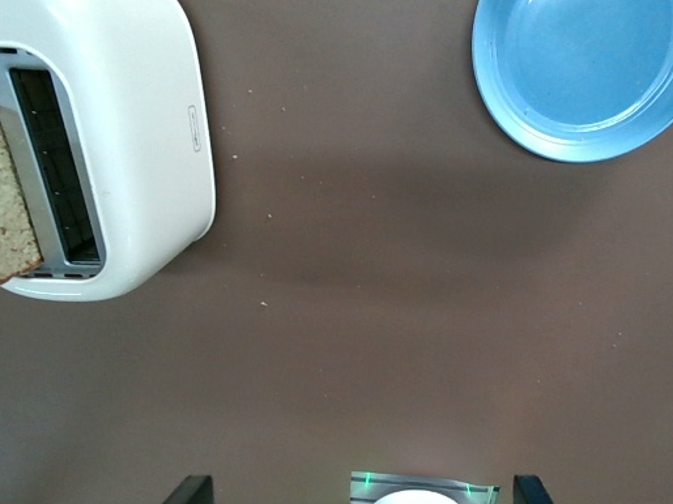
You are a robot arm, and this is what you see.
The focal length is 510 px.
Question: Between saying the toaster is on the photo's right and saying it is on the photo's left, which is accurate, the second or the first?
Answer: the second

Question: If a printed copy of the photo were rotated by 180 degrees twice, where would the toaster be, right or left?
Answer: left

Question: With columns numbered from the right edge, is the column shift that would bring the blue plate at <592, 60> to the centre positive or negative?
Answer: positive

